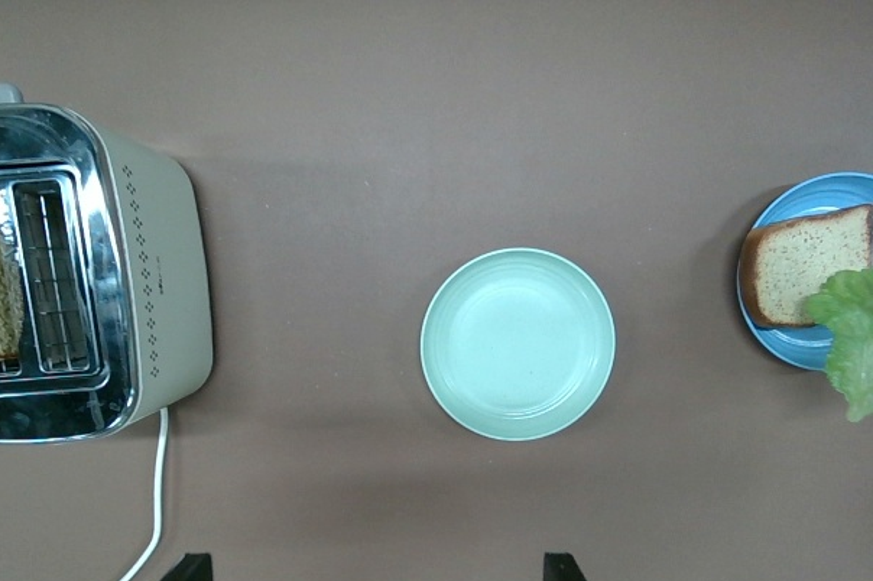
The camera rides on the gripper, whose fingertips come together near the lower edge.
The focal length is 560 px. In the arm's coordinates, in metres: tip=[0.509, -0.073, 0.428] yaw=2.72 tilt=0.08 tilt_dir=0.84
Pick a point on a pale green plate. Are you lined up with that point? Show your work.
Pale green plate: pixel (518, 336)
Where the gripper would land: (415, 344)
Offset right in the picture ~ 0.108 m
Offset up in the picture ~ 0.008 m
Picture right, in the arm's axes = (cos(yaw), sin(yaw)) = (cos(2.72), sin(2.72)) = (-0.912, 0.409)
Picture up, in the arm's axes = (-sin(yaw), cos(yaw)) = (-0.409, -0.912)
Move = offset right * picture right + offset up * picture up = 0.108 * (-0.912, 0.409) + 0.008 * (-0.409, -0.912) = (-0.102, 0.037) m
New position = tip + move = (0.509, -0.073) + (-0.102, 0.037) = (0.407, -0.036) m
Length of the move = sqrt((-0.102)**2 + 0.037**2) = 0.109 m
Lined up (within 0.02 m)? 0.109 >= 0.02, so no
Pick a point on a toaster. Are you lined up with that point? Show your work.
Toaster: pixel (94, 213)
Where the gripper would land: (415, 344)
Offset right in the picture ~ -0.227 m
Offset up in the picture ~ 0.127 m
Picture right, in the arm's axes = (cos(yaw), sin(yaw)) = (cos(2.72), sin(2.72)) = (-0.912, 0.409)
Picture up, in the arm's axes = (-sin(yaw), cos(yaw)) = (-0.409, -0.912)
Move = offset right * picture right + offset up * picture up = -0.227 * (-0.912, 0.409) + 0.127 * (-0.409, -0.912) = (0.155, -0.209) m
New position = tip + move = (0.509, -0.073) + (0.155, -0.209) = (0.664, -0.282) m
Length of the move = sqrt(0.155**2 + (-0.209)**2) = 0.260 m
Lined up (within 0.02 m)? 0.260 >= 0.02, so no
